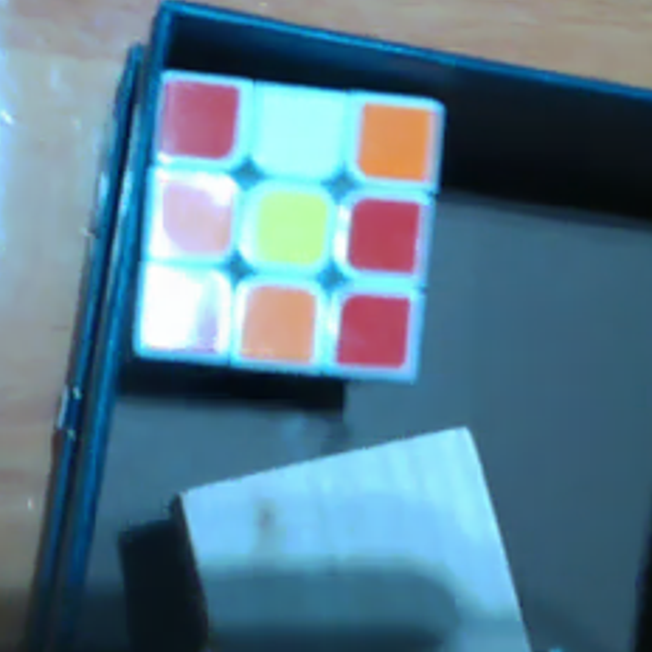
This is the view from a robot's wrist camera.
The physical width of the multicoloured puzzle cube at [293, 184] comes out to 56 millimeters.
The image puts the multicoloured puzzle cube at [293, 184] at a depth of 245 millimeters.
